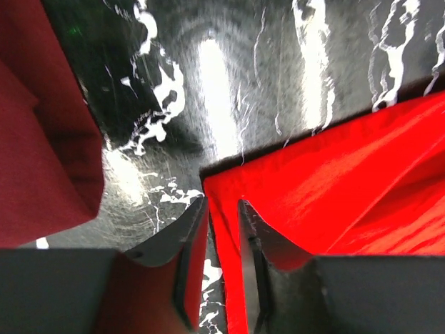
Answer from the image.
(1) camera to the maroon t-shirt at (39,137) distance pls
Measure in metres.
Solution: 0.101 metres
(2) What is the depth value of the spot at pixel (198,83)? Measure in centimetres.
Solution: 15.0 centimetres
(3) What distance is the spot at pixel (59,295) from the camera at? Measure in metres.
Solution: 0.031 metres
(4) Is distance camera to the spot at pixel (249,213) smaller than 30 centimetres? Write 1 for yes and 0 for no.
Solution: 1
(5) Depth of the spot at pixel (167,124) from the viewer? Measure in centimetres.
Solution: 15.6 centimetres
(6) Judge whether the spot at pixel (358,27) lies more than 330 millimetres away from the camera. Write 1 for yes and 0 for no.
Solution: 0
